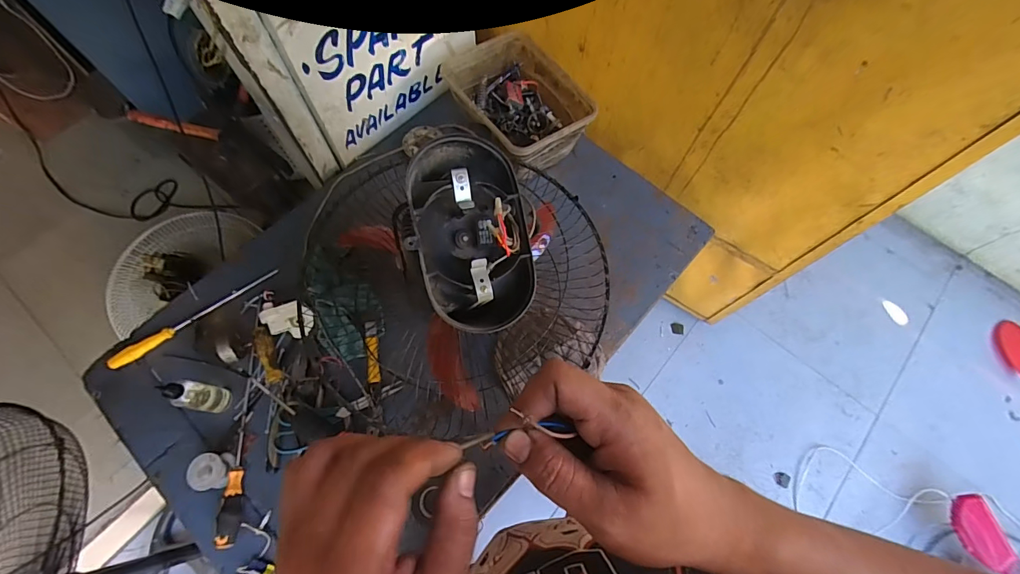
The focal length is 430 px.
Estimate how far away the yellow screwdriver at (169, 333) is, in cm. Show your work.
Opposite edges: (105, 364), (275, 275)
Physical size across the line of sight ≈ 34.1 cm
Apparent size = √((275 - 105)² + (364 - 275)²) = 192 px
Distance = focal length · physical size / apparent size = 430 · 34.1 / 192 = 76.4 cm
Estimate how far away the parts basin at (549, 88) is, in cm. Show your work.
Opposite edges: (452, 54), (560, 161)
Physical size across the line of sight ≈ 30.9 cm
Apparent size = √((560 - 452)² + (161 - 54)²) = 152 px
Distance = focal length · physical size / apparent size = 430 · 30.9 / 152 = 87.4 cm
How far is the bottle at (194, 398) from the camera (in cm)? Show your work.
Opposite edges: (157, 387), (231, 402)
Physical size across the line of sight ≈ 11.8 cm
Apparent size = √((231 - 157)² + (402 - 387)²) = 76 px
Distance = focal length · physical size / apparent size = 430 · 11.8 / 76 = 66.8 cm
